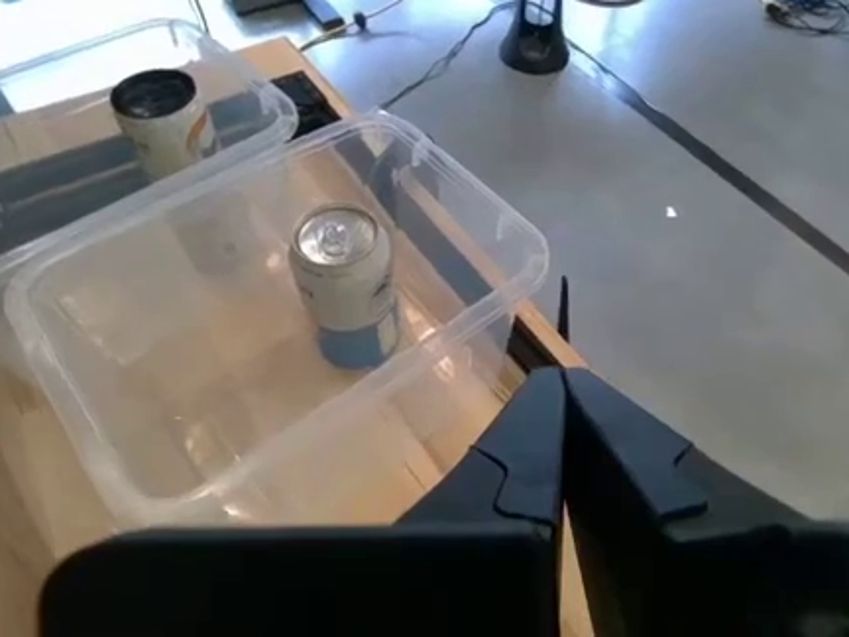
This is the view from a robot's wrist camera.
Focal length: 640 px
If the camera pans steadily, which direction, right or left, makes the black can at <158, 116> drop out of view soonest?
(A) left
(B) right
B
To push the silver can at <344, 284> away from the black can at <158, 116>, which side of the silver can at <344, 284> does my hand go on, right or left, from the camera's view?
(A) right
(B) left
B
